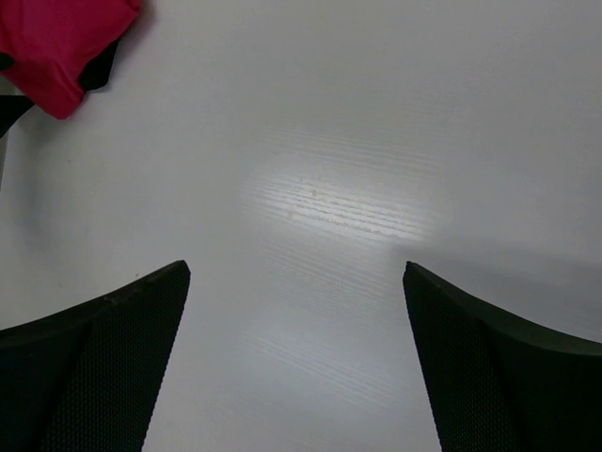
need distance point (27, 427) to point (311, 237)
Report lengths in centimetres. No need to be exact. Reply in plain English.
My estimate is 29 cm.
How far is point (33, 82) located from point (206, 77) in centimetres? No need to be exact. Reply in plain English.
25 cm
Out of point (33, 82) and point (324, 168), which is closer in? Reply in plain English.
That's point (324, 168).
